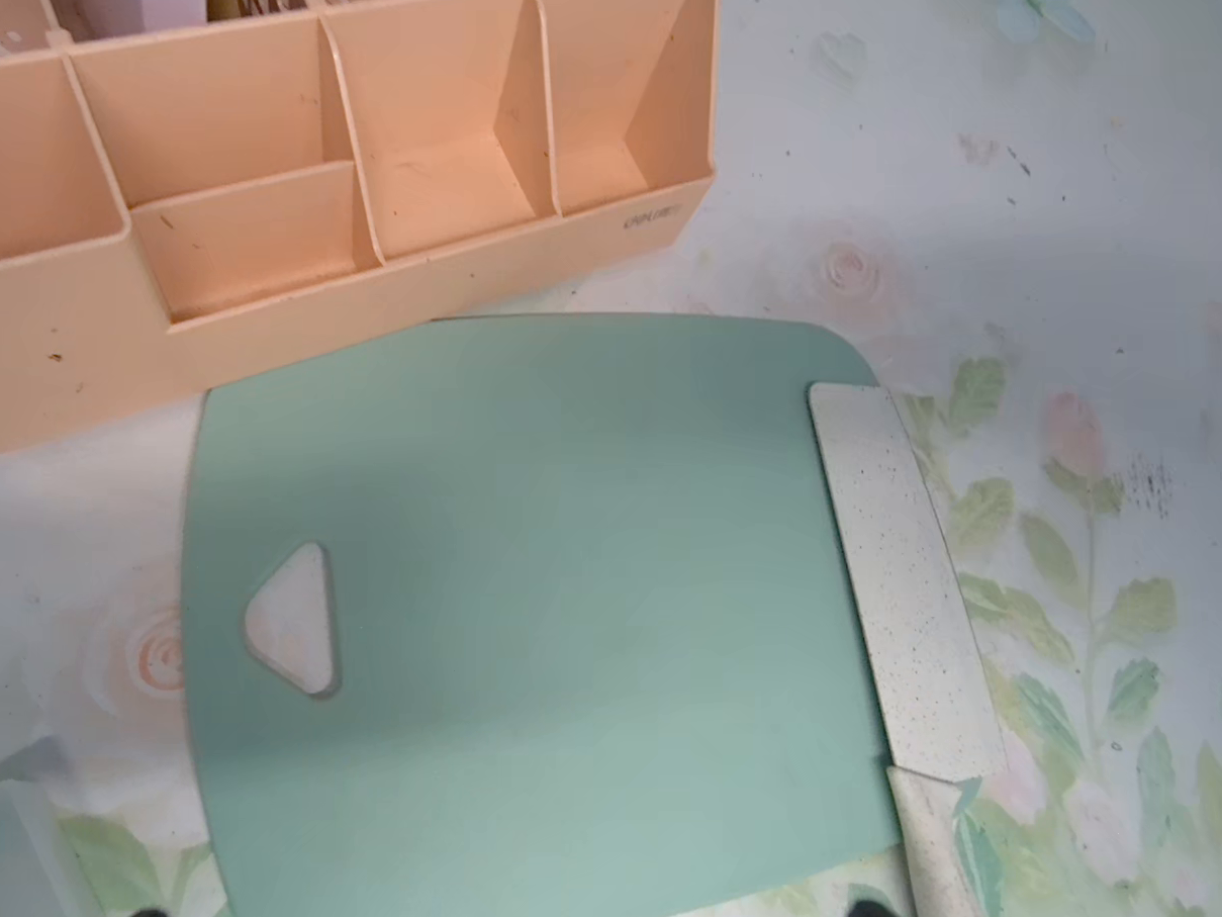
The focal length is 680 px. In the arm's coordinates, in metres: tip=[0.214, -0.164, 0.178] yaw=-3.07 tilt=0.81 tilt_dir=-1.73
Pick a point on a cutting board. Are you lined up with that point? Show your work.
Cutting board: pixel (585, 747)
Going straight down, the gripper lands at: (405, 799)
Offset right in the picture ≈ 0.071 m
Offset up in the picture ≈ 0.017 m
Picture right, in the arm's axes = (cos(yaw), sin(yaw)) = (cos(-3.07), sin(-3.07)) = (-0.997, -0.072)
Picture up, in the arm's axes = (-sin(yaw), cos(yaw)) = (0.072, -0.997)
Move = offset right × picture right + offset up × picture up = 0.071 × (-0.997, -0.072) + 0.017 × (0.072, -0.997) = (-0.070, -0.022) m
Goal = tip + move = (0.214, -0.164) + (-0.070, -0.022) = (0.144, -0.186) m
Length of the move = √((-0.070)² + (-0.022)²) = 0.073 m
Lined up (within 0.02 m)? 0.073 ≥ 0.02, so no
